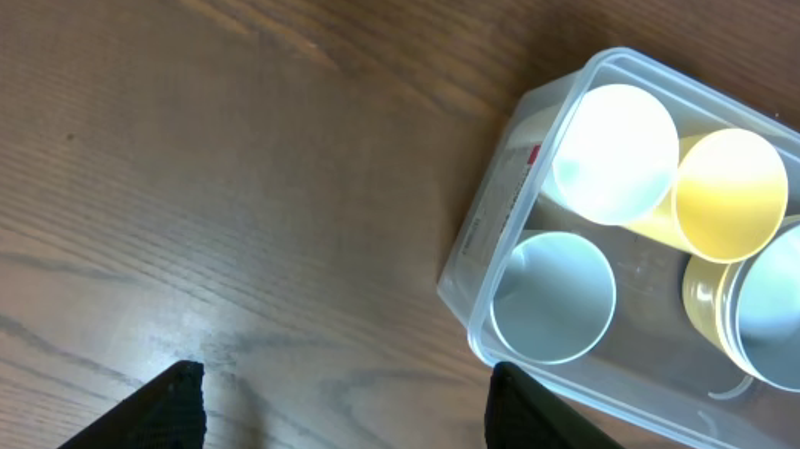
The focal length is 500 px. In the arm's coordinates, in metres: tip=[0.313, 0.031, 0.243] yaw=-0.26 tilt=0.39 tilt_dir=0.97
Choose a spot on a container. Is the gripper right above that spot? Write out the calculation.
Container: at (656, 377)
Where the gripper would land: (285, 228)
Gap right in the image ~ 0.297 m
Gap up in the image ~ -0.123 m
Image right, in the arm's axes = (cos(yaw), sin(yaw)) = (cos(-0.26), sin(-0.26)) = (0.966, -0.257)
Image up, in the arm's axes = (-sin(yaw), cos(yaw)) = (0.257, 0.966)
Move = gap right * image right + gap up * image up = 0.297 * (0.966, -0.257) + (-0.123) * (0.257, 0.966) = (0.255, -0.195) m
Target = tip + move = (0.313, 0.031) + (0.255, -0.195) = (0.568, -0.164) m
Length of the move = sqrt(0.255**2 + (-0.195)**2) = 0.321 m
Lined up (within 0.02 m)? 0.321 >= 0.02, so no
